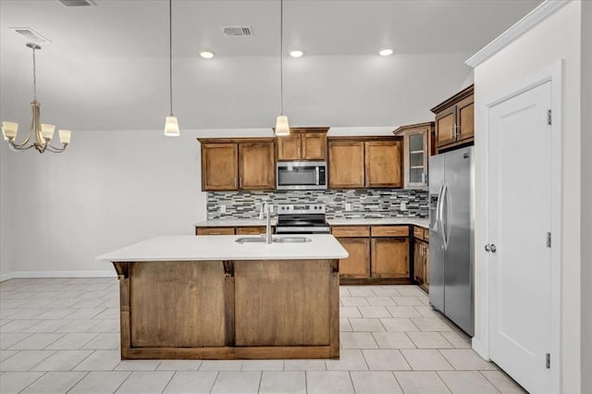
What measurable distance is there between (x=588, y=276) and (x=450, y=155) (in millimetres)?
1749

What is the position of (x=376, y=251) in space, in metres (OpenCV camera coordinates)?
(1.17, 0.78, 4.96)

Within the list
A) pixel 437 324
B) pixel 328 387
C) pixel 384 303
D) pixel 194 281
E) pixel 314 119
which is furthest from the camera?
pixel 314 119

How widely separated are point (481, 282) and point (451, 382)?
2.77ft

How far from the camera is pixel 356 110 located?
5223 mm

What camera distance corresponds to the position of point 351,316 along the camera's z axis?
3.76 meters

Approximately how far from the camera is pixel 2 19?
321 centimetres

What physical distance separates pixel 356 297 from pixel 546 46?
3342 mm

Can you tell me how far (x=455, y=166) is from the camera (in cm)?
326

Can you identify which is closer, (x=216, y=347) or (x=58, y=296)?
(x=216, y=347)

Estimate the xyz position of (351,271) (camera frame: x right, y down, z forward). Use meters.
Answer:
(0.80, 1.08, 4.97)

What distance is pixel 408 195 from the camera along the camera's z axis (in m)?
5.65

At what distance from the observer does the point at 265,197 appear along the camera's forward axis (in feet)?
18.6

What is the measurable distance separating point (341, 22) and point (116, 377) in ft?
11.7

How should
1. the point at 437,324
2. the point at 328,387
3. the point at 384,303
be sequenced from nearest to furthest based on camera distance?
the point at 328,387, the point at 437,324, the point at 384,303

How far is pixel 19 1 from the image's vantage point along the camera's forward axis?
2834mm

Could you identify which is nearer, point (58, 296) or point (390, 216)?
point (58, 296)

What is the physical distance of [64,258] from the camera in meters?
5.68

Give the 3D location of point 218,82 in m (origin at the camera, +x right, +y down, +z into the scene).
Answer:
(-1.04, -1.54, 4.63)

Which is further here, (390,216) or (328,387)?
(390,216)

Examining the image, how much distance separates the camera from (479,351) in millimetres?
2848

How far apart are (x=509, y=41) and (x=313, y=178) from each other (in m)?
3.18

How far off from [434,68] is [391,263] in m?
2.69
